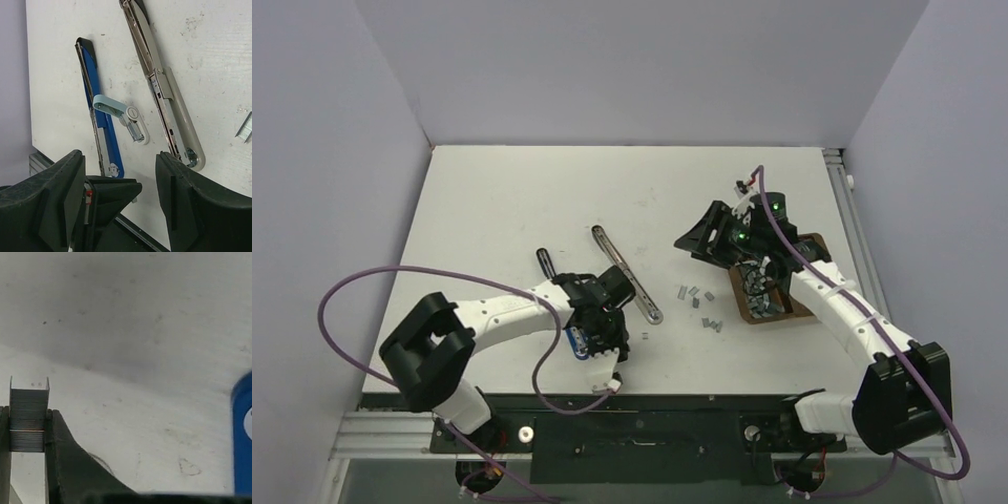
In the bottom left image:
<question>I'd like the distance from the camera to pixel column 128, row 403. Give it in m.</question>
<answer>0.179 meters.</answer>
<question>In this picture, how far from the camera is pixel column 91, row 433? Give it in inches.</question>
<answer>7.7 inches.</answer>
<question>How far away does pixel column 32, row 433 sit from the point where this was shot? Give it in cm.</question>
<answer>13.6 centimeters.</answer>
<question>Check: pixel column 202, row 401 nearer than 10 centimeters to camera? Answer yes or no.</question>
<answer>No.</answer>
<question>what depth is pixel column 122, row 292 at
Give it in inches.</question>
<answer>5.7 inches.</answer>
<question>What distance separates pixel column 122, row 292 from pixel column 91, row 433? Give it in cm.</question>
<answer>8.1 centimeters.</answer>
